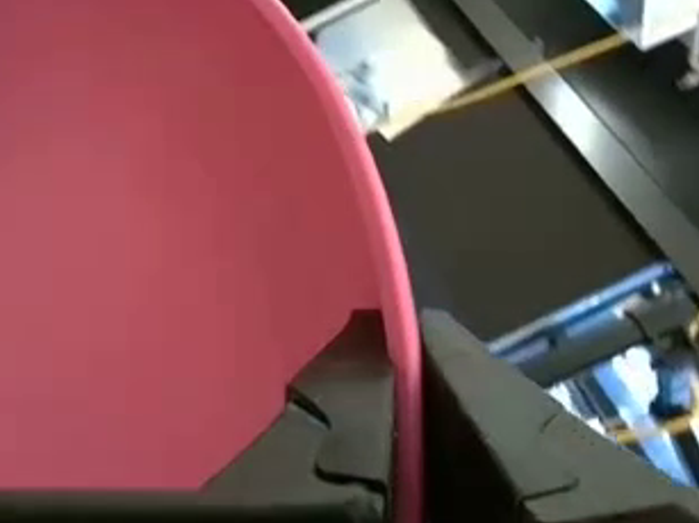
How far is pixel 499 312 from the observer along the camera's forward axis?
320.9 centimetres

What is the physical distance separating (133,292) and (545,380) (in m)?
0.863

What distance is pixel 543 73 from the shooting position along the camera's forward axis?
3.612 meters

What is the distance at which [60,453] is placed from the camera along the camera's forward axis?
0.157 meters

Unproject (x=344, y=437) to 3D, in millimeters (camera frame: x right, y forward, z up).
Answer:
(-1, 67, -16)

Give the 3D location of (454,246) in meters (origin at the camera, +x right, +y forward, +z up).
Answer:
(0.462, 3.333, 0.072)

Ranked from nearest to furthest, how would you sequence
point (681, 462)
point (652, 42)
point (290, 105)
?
1. point (290, 105)
2. point (681, 462)
3. point (652, 42)

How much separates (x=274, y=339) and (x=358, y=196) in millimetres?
48

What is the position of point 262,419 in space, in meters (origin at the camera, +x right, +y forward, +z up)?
(-0.016, 0.136, -0.029)

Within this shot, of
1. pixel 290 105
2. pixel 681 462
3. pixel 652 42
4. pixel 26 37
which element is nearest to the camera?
pixel 290 105

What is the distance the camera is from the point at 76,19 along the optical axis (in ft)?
0.480

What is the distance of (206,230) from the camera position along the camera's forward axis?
14.5 cm

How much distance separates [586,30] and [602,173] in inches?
33.31

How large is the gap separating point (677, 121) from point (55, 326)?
144.44 inches

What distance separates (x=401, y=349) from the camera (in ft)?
0.283

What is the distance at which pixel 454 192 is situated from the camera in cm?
343.6

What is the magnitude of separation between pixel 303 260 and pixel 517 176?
3.421m

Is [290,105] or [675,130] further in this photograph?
[675,130]

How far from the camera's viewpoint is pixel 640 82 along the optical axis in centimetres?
352.3

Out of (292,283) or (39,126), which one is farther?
(39,126)

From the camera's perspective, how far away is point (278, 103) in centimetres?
12.6

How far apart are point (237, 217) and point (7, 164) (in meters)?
0.066

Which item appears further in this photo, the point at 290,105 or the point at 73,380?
the point at 73,380
